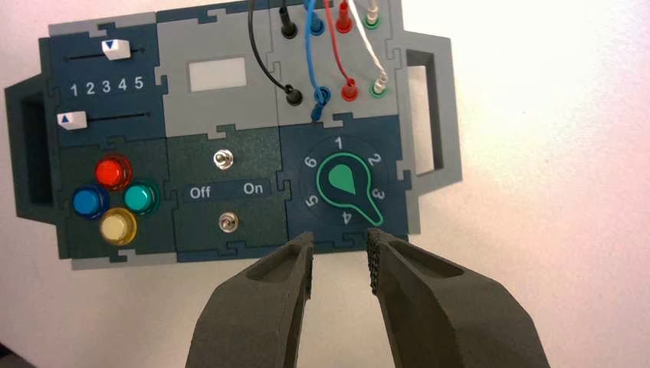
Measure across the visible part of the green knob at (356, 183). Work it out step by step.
Actual size ≈ 3.7 cm
Edges: (344, 208), (366, 164)
Size in the image = √((366 - 344)² + (208 - 164)²) = 49 px
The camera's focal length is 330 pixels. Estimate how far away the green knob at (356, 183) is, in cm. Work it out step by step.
Distance = focal length · actual size / size in the image = 330 · 3.7 / 49 = 24.9 cm
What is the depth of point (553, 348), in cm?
34.4
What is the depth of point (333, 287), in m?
0.36
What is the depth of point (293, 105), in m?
0.27
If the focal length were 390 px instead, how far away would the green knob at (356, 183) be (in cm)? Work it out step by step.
Distance = focal length · actual size / size in the image = 390 · 3.7 / 49 = 29.4 cm
